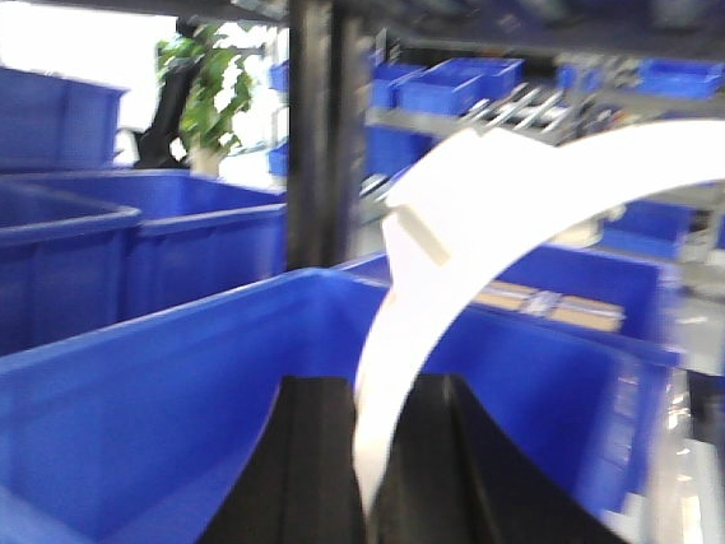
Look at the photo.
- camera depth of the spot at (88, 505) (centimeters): 42.3
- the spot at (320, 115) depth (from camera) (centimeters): 81.1
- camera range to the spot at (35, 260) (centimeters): 63.6
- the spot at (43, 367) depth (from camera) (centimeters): 37.4
